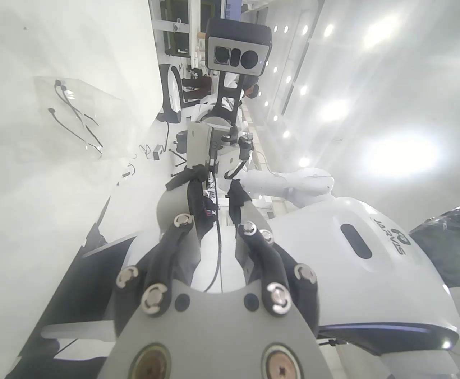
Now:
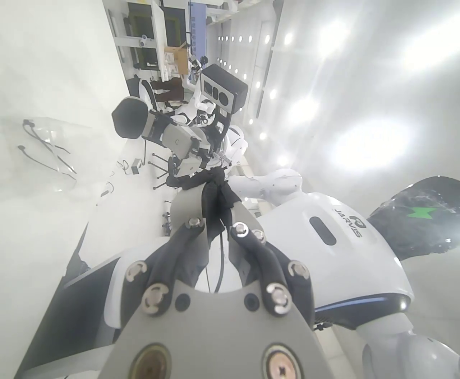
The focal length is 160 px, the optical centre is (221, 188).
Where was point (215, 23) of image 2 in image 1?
[251, 11]
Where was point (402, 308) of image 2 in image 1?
[446, 345]
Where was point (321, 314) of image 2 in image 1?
[340, 332]
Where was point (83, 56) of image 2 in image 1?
[119, 26]
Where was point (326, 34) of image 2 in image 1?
[374, 25]
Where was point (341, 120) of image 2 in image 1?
[378, 124]
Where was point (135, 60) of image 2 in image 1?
[167, 46]
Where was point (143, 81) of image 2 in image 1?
[172, 67]
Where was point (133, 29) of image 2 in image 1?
[168, 13]
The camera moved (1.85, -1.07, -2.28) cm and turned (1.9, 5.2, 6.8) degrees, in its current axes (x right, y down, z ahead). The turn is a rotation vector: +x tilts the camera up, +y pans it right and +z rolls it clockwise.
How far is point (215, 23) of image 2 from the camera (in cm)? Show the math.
Match in image 1: (251, 11)
Lens distortion: small
Without the rotation = (251, 11) rotated by (-1.9, -5.2, -6.8) degrees = (216, 22)
Disparity in x = 216 - 215 = 1 px, too small to triangulate
Estimated depth ≈ 546.8 cm
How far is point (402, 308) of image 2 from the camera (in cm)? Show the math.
Match in image 1: (446, 345)
Lens distortion: small
Without the rotation = (446, 345) rotated by (-1.9, -5.2, -6.8) degrees = (428, 312)
Disparity in x = 428 - 402 = 26 px
Pixels from centre = 428 - 221 = 207 px
Depth = (focal length * move right - pixels from centre * move ahead) / disparity = (160 * 1.85 - 207 * (-2.28)) / 26 = (296 - (-471.96)) / 26 = 767.96 / 26 = 29.5 cm
